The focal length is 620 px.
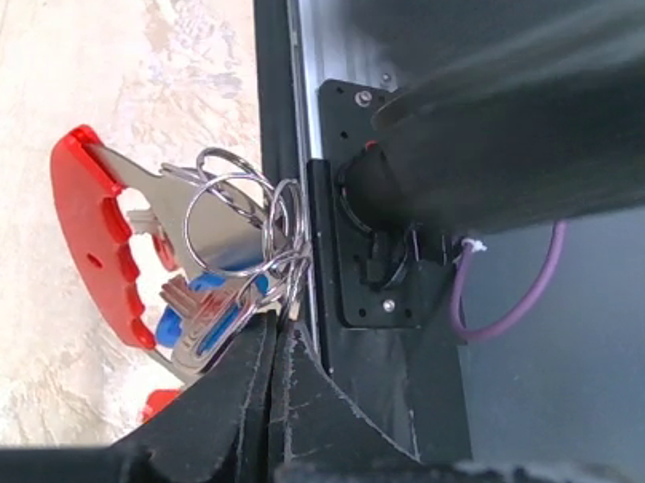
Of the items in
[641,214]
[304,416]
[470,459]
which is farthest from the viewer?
[641,214]

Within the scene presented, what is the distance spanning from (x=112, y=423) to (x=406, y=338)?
0.215m

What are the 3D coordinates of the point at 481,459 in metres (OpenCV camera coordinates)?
(0.118, 0.162, 0.465)

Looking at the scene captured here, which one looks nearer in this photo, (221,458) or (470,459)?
(221,458)

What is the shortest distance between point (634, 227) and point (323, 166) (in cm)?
36.6

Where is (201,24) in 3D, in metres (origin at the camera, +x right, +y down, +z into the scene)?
(-0.093, -0.167, 0.472)

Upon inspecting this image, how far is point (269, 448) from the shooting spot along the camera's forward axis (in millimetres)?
77

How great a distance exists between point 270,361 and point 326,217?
0.353 metres

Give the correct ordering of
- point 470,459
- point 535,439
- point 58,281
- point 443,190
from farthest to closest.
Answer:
1. point 535,439
2. point 470,459
3. point 58,281
4. point 443,190

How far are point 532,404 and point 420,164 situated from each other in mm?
488

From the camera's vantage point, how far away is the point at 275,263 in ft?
0.442

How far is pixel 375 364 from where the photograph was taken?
0.449 meters

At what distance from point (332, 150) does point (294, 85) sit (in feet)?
0.221

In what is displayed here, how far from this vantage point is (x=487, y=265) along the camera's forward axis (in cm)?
52.8

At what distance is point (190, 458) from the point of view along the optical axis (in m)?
0.071

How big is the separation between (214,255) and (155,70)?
1.100 ft

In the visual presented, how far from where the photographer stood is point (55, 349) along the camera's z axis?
0.355 m

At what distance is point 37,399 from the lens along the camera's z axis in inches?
13.53

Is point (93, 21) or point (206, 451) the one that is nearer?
point (206, 451)

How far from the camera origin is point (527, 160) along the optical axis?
2.42 inches

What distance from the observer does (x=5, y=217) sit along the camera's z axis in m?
0.363

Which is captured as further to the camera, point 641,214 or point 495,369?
point 641,214

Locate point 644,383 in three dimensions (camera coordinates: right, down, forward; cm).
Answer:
(29.8, 13.1, 58.0)
